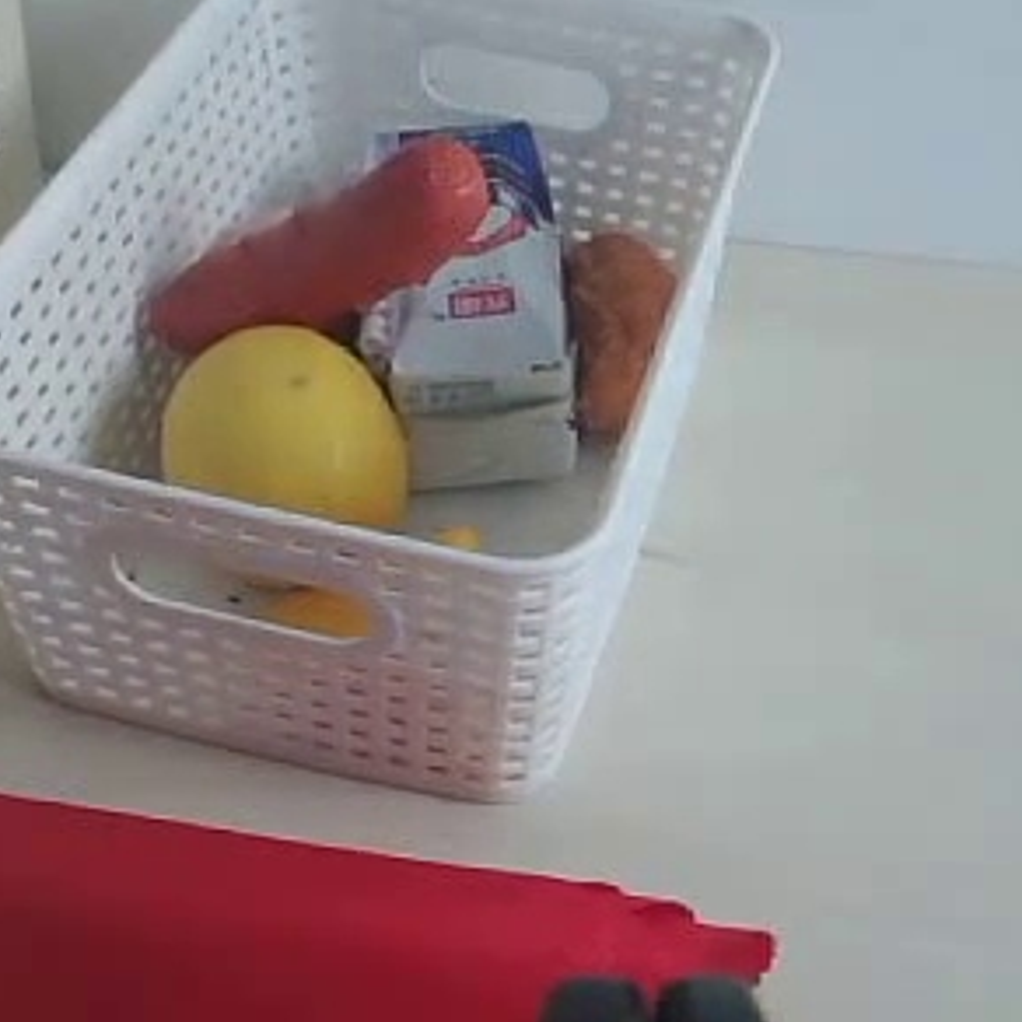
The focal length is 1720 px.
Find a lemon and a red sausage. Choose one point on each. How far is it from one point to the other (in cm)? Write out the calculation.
Lemon: at (278, 421), depth ≈ 38.9 cm
Red sausage: at (334, 257), depth ≈ 40.9 cm
Gap in the image plane ≈ 4.2 cm
Depth gap = 40.9 − 38.9 = 2.0 cm
Distance = √(gap in the image plane² + depth gap²) = √(4.2² + 2.0²) = 4.7 cm
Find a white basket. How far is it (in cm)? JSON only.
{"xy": [36, 386], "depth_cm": 38.6}
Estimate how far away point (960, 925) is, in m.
0.376
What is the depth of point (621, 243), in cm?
48.1
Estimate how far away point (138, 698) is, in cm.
39.0
